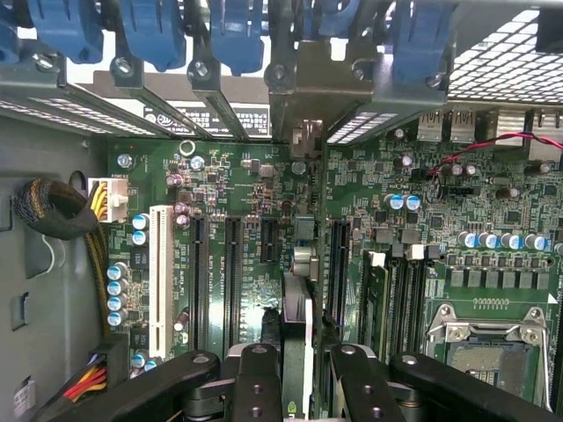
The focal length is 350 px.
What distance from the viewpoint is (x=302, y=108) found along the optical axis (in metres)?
0.111

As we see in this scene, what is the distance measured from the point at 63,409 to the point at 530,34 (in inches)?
8.88

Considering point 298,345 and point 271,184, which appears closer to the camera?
point 298,345

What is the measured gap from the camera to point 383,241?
0.201 meters

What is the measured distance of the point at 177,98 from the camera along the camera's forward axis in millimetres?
107

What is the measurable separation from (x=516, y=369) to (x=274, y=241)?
0.169 m

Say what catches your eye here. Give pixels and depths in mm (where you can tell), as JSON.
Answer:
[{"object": "motherboard", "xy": [492, 228], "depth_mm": 205}, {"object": "gpu", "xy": [299, 290]}, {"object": "CPU socket", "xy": [488, 344], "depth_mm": 210}]

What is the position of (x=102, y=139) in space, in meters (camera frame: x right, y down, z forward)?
(-0.102, -0.043, 0.196)

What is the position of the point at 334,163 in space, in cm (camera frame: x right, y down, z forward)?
(3.1, -3.0, 20.1)

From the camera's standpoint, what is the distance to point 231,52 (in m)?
0.081

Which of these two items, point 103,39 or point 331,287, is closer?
point 103,39

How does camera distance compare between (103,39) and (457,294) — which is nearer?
(103,39)

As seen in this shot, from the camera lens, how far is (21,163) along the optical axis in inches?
5.60

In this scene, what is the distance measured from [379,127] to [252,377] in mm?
100

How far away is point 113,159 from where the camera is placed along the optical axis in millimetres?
199

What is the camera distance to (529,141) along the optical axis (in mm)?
172

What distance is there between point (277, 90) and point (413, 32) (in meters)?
0.035

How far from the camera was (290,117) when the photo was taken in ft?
0.418
